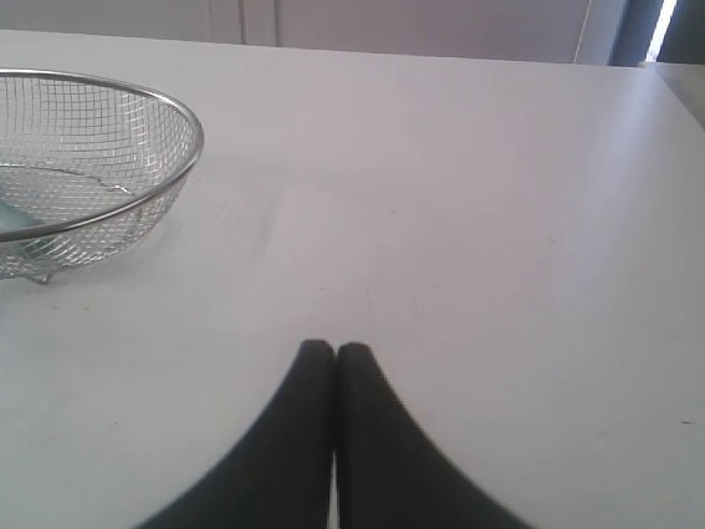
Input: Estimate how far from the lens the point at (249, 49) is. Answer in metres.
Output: 0.703
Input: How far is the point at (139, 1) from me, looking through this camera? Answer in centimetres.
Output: 79.2
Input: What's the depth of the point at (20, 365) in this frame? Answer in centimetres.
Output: 32.1
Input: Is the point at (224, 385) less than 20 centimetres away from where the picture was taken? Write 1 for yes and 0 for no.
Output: 0
